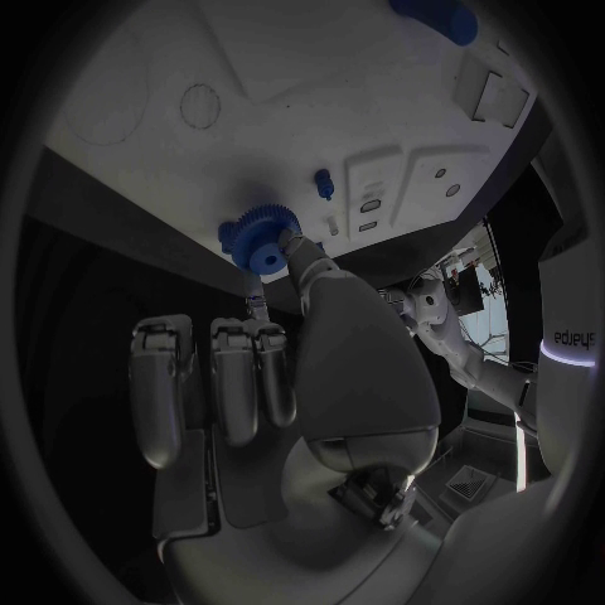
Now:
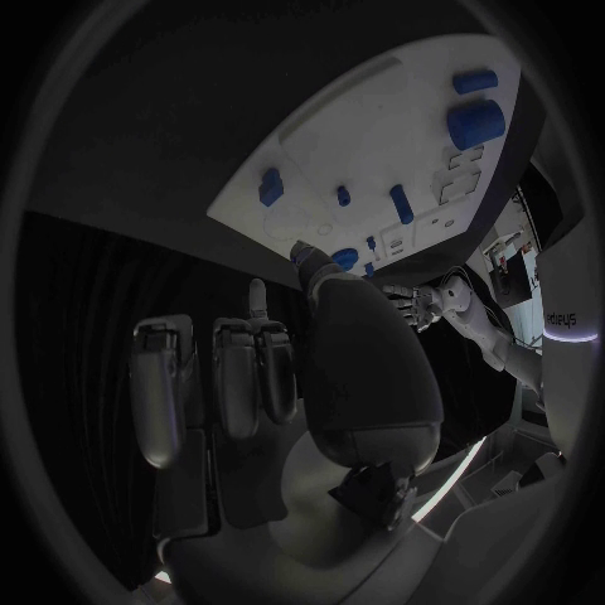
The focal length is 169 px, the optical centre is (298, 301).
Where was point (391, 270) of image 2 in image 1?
[351, 263]
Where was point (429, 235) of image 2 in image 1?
[420, 204]
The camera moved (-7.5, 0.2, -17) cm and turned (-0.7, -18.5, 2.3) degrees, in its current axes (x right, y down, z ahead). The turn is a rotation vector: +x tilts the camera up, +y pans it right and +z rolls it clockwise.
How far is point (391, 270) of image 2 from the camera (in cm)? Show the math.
Same point in image 1: (351, 263)
Lens distortion: too large to triangulate
Estimated depth ≈ 46.6 cm
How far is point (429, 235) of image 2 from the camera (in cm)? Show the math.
Same point in image 1: (420, 204)
Lens distortion: too large to triangulate
Estimated depth ≈ 28.2 cm
